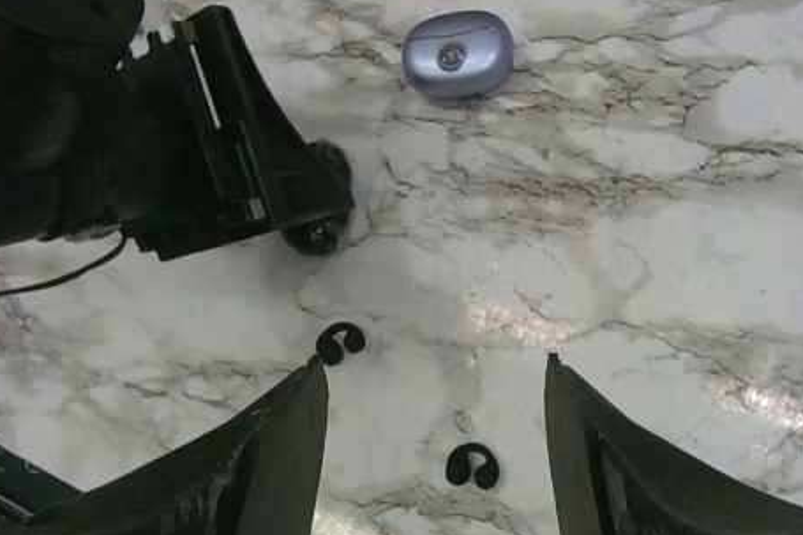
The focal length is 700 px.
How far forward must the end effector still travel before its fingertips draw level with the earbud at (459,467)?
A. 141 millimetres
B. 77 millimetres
B.
